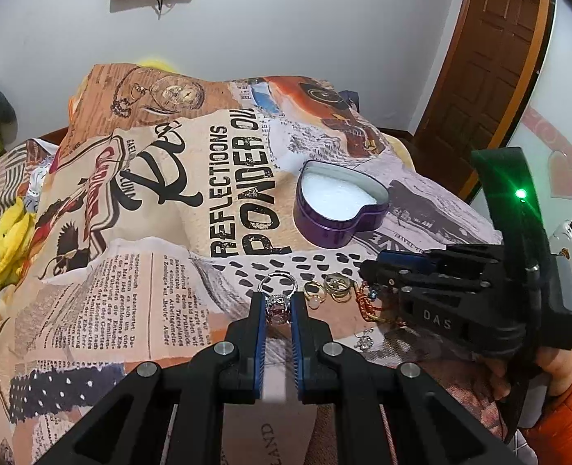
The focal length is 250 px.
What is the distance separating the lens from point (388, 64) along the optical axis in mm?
1434

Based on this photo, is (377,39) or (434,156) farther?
(434,156)

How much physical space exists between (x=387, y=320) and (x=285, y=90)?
26.24 inches

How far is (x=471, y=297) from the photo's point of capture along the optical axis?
110mm

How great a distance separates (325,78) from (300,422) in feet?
5.643

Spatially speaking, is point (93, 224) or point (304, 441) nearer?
point (304, 441)

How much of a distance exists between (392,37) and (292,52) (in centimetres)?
77.6

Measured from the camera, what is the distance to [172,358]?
0.108 metres

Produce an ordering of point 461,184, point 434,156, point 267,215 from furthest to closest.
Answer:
point 434,156, point 461,184, point 267,215

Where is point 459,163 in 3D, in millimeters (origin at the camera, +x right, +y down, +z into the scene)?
(1356, -538, 1569)

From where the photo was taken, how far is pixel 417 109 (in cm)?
183.6

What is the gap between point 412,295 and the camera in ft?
0.432

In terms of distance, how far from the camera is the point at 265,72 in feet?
4.098

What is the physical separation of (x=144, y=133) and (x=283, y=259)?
35.4 centimetres

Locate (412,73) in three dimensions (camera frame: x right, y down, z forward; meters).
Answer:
(1.026, -1.282, 1.539)

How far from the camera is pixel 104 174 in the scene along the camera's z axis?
0.252m

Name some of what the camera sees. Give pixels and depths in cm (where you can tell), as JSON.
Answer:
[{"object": "heart tin", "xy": [340, 215], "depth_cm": 22.8}, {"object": "ring", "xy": [277, 302]}]

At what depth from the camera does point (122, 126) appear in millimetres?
368
